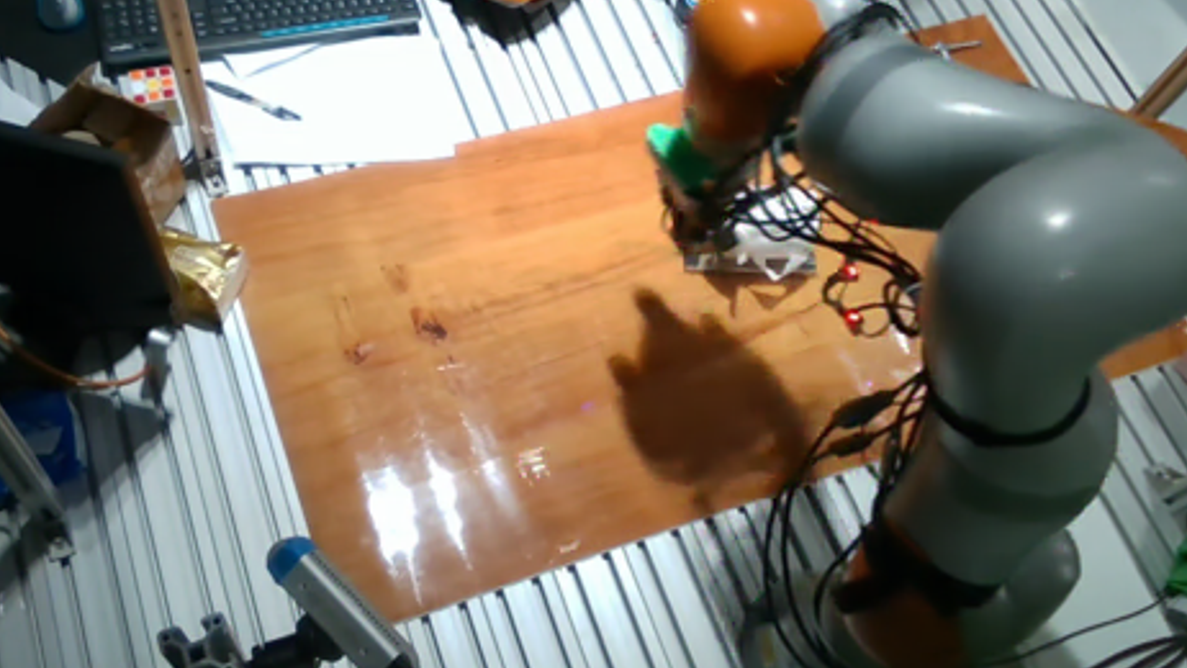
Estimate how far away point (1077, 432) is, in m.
0.798
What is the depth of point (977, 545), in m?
0.886
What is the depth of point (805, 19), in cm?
100.6
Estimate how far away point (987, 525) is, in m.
0.874
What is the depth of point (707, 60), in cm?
101.8
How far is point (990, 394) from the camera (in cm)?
76.0
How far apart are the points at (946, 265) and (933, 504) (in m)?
0.250
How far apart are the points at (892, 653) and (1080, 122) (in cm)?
44.7
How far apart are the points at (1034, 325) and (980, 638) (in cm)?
34.9
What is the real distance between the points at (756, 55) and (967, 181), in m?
0.231
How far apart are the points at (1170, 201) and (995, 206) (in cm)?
9.9
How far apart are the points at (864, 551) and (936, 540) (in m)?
0.075
